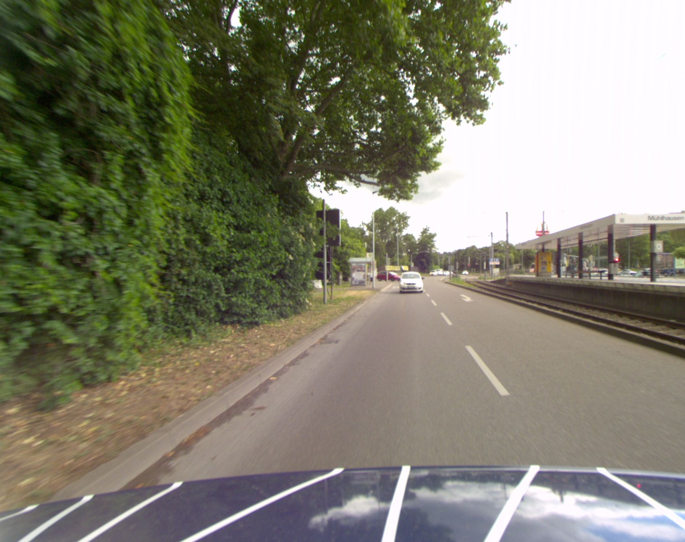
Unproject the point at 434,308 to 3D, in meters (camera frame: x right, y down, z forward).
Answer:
(4.08, 1.60, 15.80)

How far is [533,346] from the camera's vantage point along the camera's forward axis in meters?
7.48

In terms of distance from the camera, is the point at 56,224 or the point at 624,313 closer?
the point at 56,224

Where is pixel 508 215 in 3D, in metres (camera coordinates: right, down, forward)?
(16.38, -5.40, 34.76)

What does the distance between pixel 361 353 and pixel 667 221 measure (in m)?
14.0

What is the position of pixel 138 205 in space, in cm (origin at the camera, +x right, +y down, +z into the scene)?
(-214, -70, 461)

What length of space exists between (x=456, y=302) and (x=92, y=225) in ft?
52.1

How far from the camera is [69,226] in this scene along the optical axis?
13.2ft

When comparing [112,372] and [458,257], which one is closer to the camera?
[112,372]

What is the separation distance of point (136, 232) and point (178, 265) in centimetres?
235

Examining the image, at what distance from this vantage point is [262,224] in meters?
9.59

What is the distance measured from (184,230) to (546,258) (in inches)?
1097

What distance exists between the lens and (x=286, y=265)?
10.6 meters

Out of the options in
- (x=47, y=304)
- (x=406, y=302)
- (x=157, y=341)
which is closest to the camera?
(x=47, y=304)

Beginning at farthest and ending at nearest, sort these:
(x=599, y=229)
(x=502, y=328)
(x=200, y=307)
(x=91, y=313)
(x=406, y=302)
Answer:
(x=406, y=302) → (x=599, y=229) → (x=502, y=328) → (x=200, y=307) → (x=91, y=313)

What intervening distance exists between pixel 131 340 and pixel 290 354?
9.98ft

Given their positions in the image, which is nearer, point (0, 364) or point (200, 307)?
point (0, 364)

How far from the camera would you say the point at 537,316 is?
38.3 ft

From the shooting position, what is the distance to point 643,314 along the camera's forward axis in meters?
12.2

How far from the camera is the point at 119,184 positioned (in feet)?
15.7

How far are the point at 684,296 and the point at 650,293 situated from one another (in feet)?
5.12

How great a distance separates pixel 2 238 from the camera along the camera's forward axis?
3519 millimetres

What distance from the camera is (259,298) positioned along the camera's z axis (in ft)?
31.0
